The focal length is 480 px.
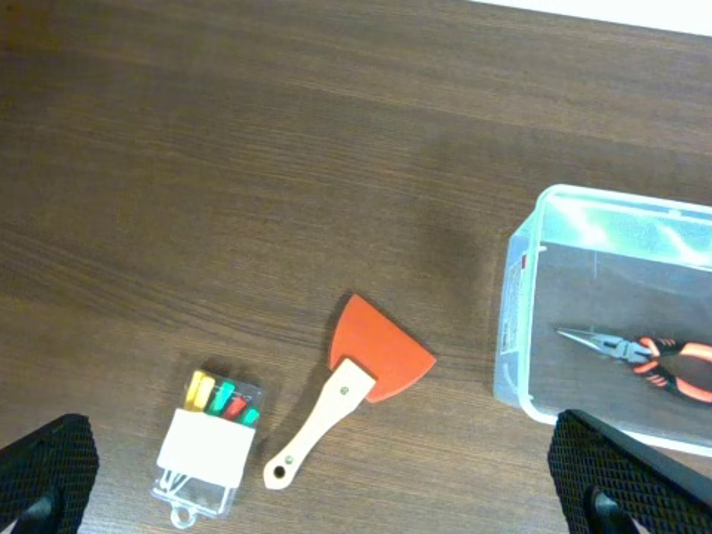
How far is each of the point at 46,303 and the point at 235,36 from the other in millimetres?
348

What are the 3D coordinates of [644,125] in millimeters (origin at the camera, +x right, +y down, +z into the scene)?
(304, -150, 525)

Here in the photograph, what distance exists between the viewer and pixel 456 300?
1.536 ft

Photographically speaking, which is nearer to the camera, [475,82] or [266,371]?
[266,371]

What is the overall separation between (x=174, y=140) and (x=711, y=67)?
587 millimetres

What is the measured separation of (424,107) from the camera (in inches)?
20.44

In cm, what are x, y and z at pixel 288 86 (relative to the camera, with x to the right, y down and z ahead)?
(-7.4, -19.6, 51.9)

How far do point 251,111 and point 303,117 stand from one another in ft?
0.184

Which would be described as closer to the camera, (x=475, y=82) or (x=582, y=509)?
(x=582, y=509)

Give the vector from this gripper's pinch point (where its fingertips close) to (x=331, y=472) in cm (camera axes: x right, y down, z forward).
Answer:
(-1.5, 14.8, 32.9)

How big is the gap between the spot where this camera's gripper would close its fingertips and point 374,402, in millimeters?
357

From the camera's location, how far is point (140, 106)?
506 millimetres

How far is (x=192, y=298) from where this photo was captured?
456mm

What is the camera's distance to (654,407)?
1.482 feet

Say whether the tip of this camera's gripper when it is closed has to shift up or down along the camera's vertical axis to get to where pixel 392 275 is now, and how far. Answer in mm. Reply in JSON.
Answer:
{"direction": "up", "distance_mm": 26}

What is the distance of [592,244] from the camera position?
0.476 m

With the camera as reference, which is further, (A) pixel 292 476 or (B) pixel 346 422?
(B) pixel 346 422

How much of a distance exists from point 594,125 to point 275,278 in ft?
1.217

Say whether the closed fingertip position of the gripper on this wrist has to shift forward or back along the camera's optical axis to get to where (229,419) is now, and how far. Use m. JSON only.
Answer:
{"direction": "forward", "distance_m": 0.317}

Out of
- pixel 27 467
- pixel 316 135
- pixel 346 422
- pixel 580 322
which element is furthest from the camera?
pixel 316 135

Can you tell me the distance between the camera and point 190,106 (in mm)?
508

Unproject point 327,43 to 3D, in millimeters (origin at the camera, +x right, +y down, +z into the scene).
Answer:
(-33, -249, 534)

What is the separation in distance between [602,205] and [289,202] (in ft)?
0.916

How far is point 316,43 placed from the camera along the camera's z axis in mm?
534

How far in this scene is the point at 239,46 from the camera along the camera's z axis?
20.85 inches

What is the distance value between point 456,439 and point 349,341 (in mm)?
129

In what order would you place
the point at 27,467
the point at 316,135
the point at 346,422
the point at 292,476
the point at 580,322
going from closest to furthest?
the point at 27,467 → the point at 292,476 → the point at 346,422 → the point at 580,322 → the point at 316,135
